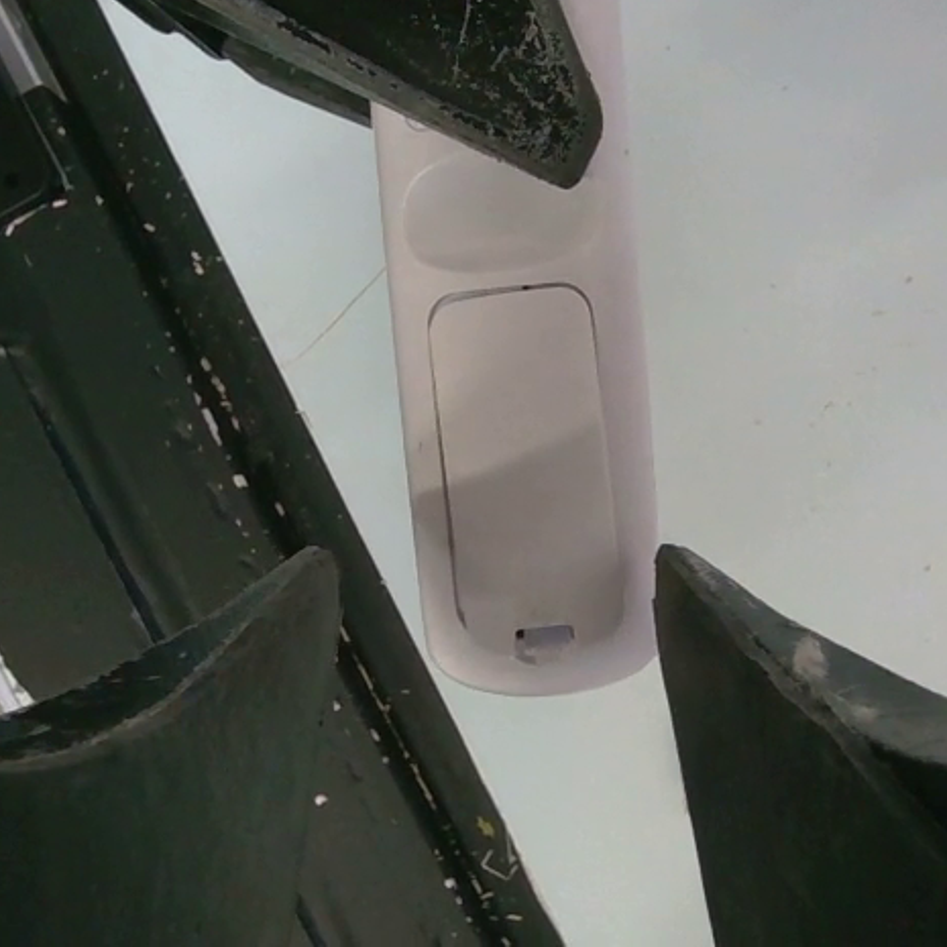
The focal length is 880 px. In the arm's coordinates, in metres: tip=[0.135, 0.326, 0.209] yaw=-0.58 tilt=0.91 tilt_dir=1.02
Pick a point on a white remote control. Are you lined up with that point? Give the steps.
White remote control: pixel (512, 249)
Going straight down, the gripper lands at: (495, 559)
Offset right in the image ≈ 0.003 m
Offset up in the image ≈ 0.052 m
Image right, in the arm's axes = (cos(yaw), sin(yaw)) = (cos(-0.58), sin(-0.58)) = (0.836, -0.548)
Image up, in the arm's axes = (-sin(yaw), cos(yaw)) = (0.548, 0.836)
Move = offset right × image right + offset up × image up = 0.003 × (0.836, -0.548) + 0.052 × (0.548, 0.836) = (0.031, 0.042) m
New position = tip + move = (0.135, 0.326) + (0.031, 0.042) = (0.166, 0.368) m
Length of the move = √(0.031² + 0.042²) = 0.052 m
Lined up (within 0.02 m)? 0.052 ≥ 0.02, so no
